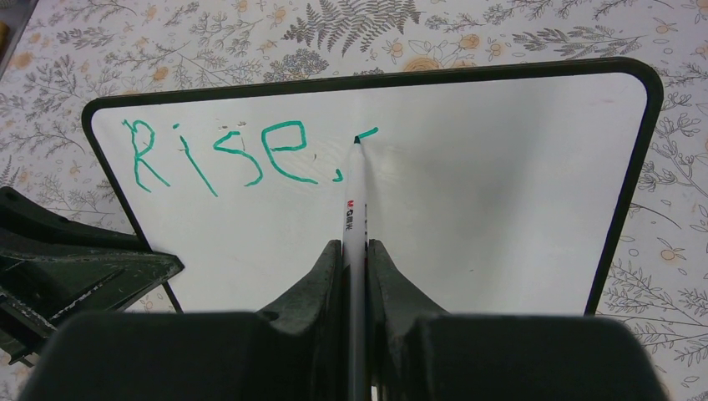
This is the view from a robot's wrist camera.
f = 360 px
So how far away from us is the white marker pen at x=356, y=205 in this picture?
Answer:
6.1 inches
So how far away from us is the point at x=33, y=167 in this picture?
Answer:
17.8 inches
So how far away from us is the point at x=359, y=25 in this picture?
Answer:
15.5 inches
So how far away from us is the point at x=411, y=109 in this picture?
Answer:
6.9 inches
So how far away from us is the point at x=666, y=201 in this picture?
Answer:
11.1 inches
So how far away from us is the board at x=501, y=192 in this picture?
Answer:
7.6 inches
